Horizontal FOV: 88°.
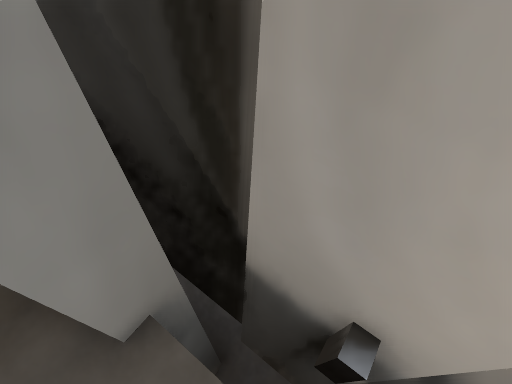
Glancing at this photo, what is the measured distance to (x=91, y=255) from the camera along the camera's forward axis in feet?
0.508

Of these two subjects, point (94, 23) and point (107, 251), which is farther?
point (94, 23)

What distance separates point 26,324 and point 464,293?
361 mm

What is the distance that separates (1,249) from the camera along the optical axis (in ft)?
0.361

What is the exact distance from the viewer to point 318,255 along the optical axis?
234mm

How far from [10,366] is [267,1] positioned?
1.120ft

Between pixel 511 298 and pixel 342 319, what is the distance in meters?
0.174

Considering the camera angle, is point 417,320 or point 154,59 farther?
point 154,59

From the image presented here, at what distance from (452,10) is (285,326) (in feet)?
1.500

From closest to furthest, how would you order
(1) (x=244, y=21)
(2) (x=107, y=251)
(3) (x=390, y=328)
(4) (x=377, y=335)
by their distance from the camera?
(2) (x=107, y=251) < (1) (x=244, y=21) < (3) (x=390, y=328) < (4) (x=377, y=335)

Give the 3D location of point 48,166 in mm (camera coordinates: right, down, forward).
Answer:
(-86, -11, 109)

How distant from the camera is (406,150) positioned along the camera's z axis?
0.125 m

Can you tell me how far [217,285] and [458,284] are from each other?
70.6cm

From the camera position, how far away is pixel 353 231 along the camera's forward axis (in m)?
0.185

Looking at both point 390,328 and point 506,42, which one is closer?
point 506,42

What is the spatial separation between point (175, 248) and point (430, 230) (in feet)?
2.489

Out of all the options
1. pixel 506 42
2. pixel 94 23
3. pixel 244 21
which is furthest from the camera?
pixel 94 23

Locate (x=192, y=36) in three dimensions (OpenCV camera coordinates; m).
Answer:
(-0.054, -0.133, 0.226)

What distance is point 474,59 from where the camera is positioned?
0.091 meters

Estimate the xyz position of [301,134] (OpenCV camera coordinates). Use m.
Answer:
(0.027, -0.034, 0.158)

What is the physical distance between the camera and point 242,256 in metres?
0.499

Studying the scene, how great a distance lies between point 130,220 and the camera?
0.550 feet

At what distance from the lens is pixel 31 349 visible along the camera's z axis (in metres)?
0.238
